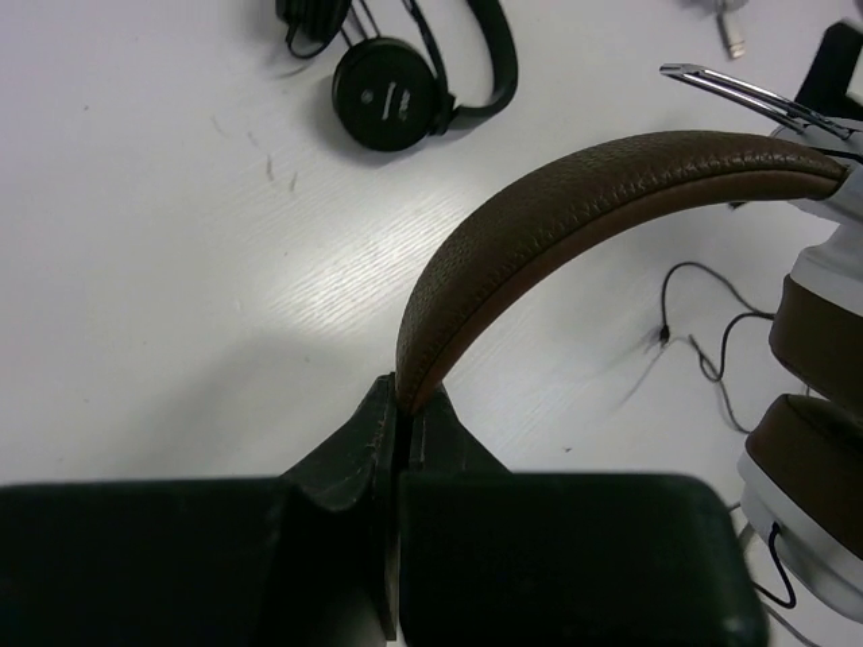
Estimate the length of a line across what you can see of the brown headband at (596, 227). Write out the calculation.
Real size ≈ 8.5 cm
Edge pixels: (399, 330), (769, 138)
Size in the image = sqrt((769 - 399)^2 + (330 - 138)^2) = 417 px
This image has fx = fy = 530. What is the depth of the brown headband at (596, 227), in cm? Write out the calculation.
Depth = focal length * real size / size in the image = 530 * 8.5 / 417 = 10.8 cm
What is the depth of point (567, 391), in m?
0.419
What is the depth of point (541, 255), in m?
0.101
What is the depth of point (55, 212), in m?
0.290
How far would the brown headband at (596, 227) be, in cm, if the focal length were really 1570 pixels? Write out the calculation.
Depth = focal length * real size / size in the image = 1570 * 8.5 / 417 = 32.0 cm
